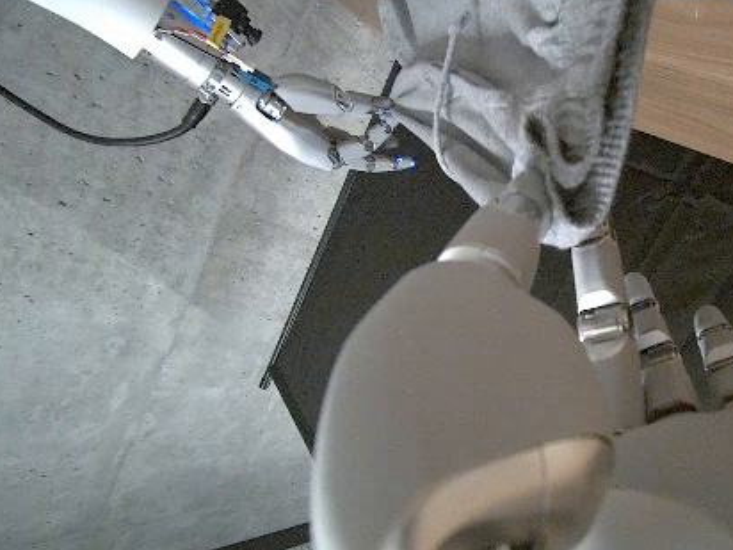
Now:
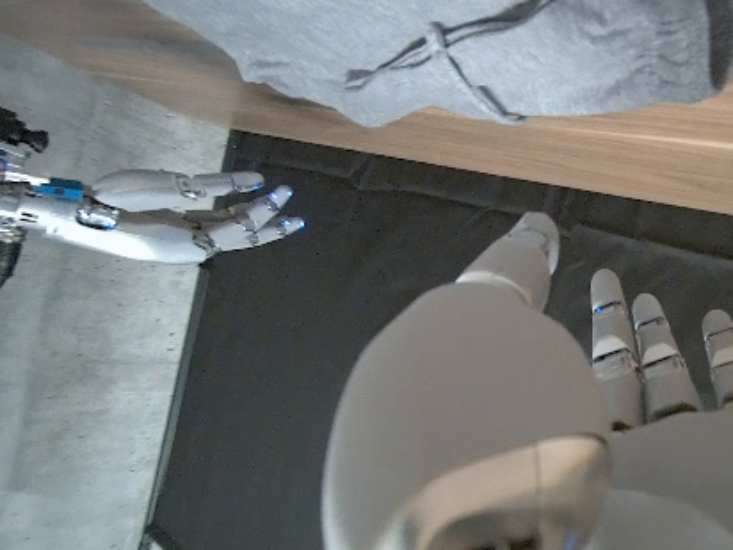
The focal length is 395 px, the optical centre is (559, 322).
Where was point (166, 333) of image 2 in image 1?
[315, 214]
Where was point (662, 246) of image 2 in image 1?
out of view
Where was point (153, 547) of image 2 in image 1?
[271, 385]
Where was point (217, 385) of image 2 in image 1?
[345, 267]
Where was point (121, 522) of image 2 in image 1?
[254, 357]
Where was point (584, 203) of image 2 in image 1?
[721, 175]
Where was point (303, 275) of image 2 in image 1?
[434, 187]
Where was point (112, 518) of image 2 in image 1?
[249, 351]
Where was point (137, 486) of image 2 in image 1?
[270, 333]
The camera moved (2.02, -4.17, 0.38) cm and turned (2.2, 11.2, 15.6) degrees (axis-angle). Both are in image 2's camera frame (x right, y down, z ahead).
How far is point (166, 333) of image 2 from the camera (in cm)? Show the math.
In image 1: (315, 214)
Lens distortion: small, but non-square pixels can throw off triangulation
Estimated depth ≈ 90.4 cm
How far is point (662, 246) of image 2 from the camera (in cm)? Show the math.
In image 1: out of view, so can't triangulate
Estimated depth ≈ 49.7 cm
